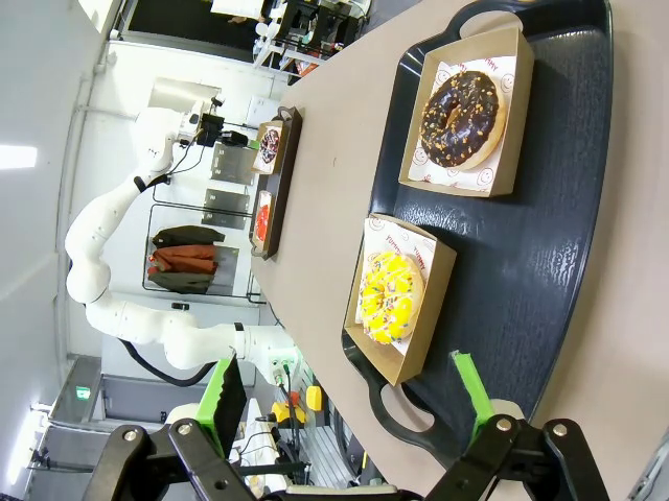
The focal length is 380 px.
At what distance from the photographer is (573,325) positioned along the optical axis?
220mm

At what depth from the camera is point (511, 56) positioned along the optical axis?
0.265 metres

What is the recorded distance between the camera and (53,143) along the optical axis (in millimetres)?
2781

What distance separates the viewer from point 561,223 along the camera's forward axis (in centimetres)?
23.3

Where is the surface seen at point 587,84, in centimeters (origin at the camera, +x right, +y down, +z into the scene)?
(18.3, -12.7, 21.1)

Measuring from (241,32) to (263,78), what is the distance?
657 mm

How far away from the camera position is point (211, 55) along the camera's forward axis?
3.768m

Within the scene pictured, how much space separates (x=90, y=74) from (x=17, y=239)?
2.009 meters

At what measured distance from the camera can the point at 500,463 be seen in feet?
0.244

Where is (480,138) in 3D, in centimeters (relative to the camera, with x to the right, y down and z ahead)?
(11.5, -9.7, 27.8)

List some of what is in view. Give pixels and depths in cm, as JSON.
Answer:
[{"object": "chocolate donut", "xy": [463, 117], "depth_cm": 29.5}]

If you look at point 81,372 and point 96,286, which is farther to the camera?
point 81,372

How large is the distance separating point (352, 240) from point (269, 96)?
160.89 inches

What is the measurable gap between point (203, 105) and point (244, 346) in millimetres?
677

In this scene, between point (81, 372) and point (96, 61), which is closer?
point (96, 61)

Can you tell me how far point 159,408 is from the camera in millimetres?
4272

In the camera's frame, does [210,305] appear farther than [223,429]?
Yes

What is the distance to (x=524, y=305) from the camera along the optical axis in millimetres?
258
